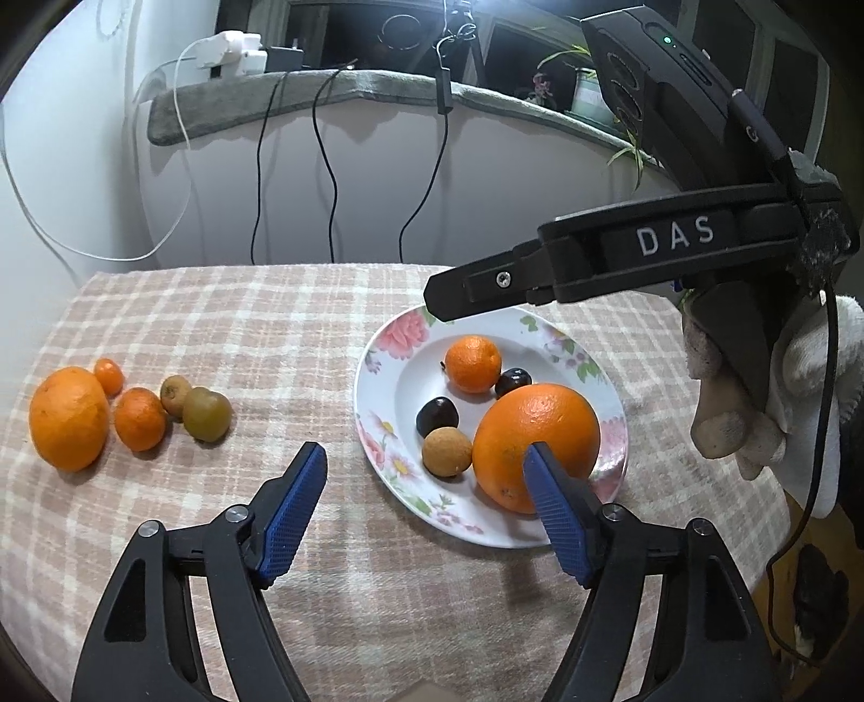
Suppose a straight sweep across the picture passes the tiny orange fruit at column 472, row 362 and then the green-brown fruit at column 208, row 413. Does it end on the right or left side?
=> Left.
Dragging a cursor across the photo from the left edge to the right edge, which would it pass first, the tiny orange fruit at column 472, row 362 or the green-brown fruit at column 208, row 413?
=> The green-brown fruit.
